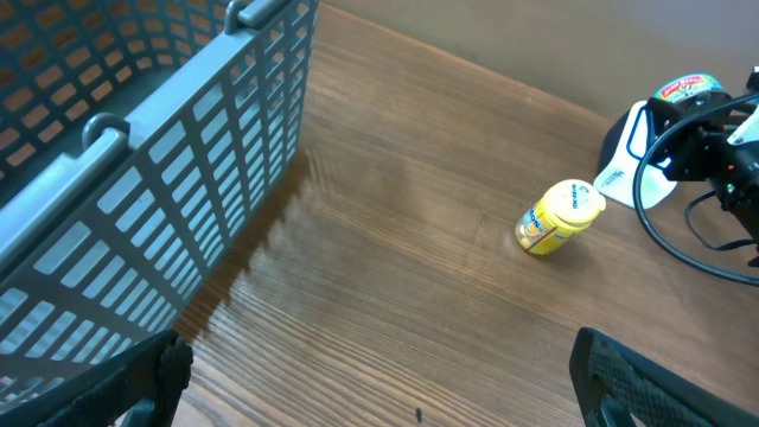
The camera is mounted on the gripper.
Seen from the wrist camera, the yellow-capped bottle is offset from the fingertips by 19.3 centimeters right.
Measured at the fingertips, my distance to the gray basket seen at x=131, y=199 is 18.2 centimeters.
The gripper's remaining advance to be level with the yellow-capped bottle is 29.4 centimeters.
